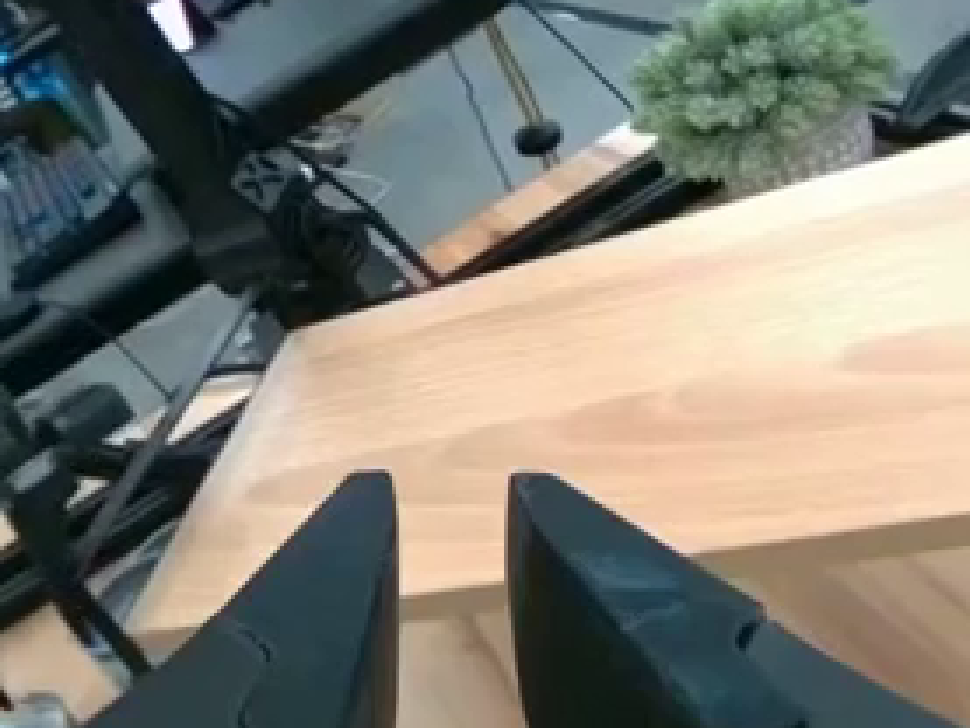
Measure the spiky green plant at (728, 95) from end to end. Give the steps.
True size ≈ 13.6 cm
Opposite edges: (658, 144), (857, 7)
Size in pixels = sqrt((857 - 658)^2 + (144 - 7)^2) = 242 px
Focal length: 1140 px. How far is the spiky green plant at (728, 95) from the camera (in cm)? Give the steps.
Depth = focal length * true size / size in pixels = 1140 * 13.6 / 242 = 64.1 cm
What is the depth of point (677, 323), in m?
0.409
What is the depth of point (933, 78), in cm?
69.9
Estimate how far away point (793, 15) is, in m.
0.647
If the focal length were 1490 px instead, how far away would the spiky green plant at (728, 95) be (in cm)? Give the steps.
Depth = focal length * true size / size in pixels = 1490 * 13.6 / 242 = 83.7 cm
